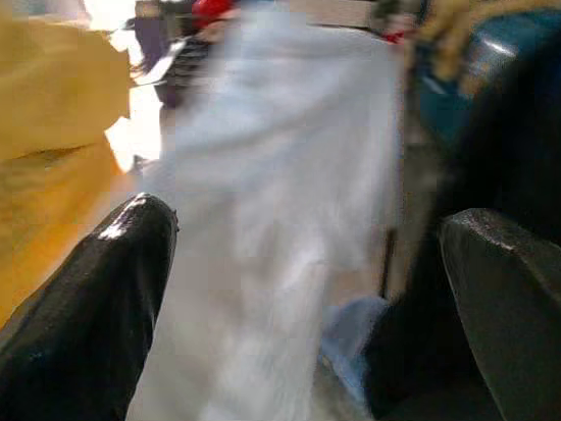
farther of the spot at pixel (x=291, y=125) and the spot at pixel (x=279, y=32):
The spot at pixel (x=291, y=125)
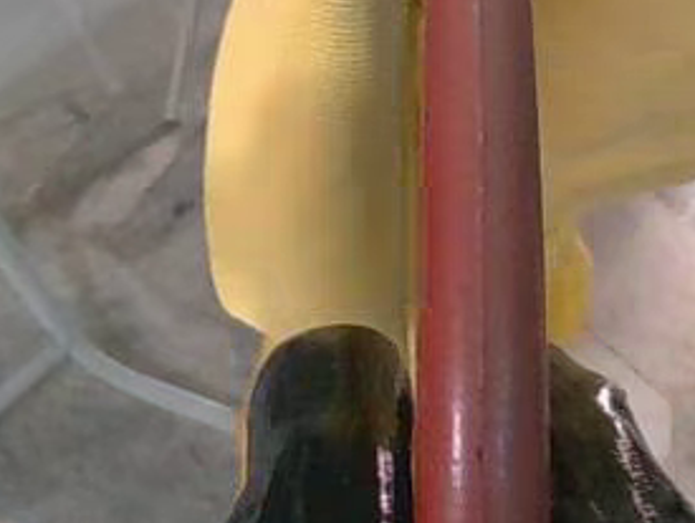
farther of the spot at pixel (x=327, y=162) and the spot at pixel (x=117, y=231):
The spot at pixel (x=117, y=231)
